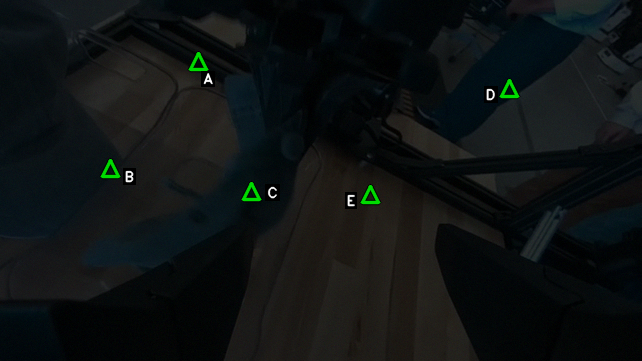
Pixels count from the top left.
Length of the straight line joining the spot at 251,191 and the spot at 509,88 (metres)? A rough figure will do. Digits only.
2.03
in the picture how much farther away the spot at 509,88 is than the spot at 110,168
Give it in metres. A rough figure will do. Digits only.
1.48
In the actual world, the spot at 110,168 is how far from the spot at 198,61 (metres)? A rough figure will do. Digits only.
0.24
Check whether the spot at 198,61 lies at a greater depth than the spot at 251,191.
yes
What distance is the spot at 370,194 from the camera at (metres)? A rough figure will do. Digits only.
0.52
